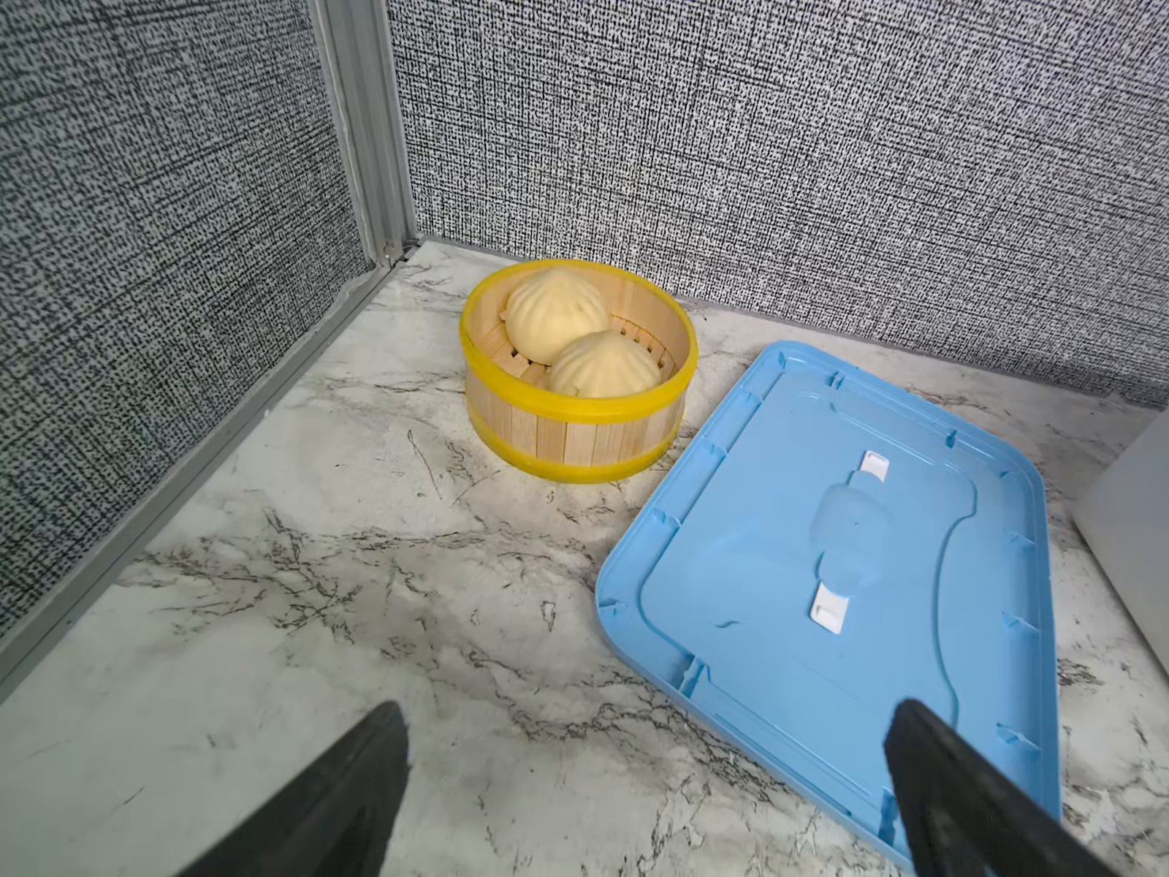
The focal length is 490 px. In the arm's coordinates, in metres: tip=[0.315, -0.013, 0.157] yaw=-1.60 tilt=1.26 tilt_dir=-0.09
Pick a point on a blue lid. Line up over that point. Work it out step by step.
Blue lid: pixel (825, 571)
Going straight down, the gripper lands at: (574, 861)
Error right in the picture ≈ 0.145 m
Error up in the picture ≈ 0.136 m
Picture right, in the arm's axes = (cos(yaw), sin(yaw)) = (cos(-1.60), sin(-1.60)) = (-0.029, -1.000)
Picture up, in the arm's axes = (-sin(yaw), cos(yaw)) = (1.000, -0.029)
Move = error right × picture right + error up × picture up = 0.145 × (-0.029, -1.000) + 0.136 × (1.000, -0.029) = (0.132, -0.149) m
New position = tip + move = (0.315, -0.013) + (0.132, -0.149) = (0.447, -0.162) m
Length of the move = √(0.132² + (-0.149)²) = 0.199 m
Lined up before the move (within 0.02 m)? 0.199 ≥ 0.02, so no
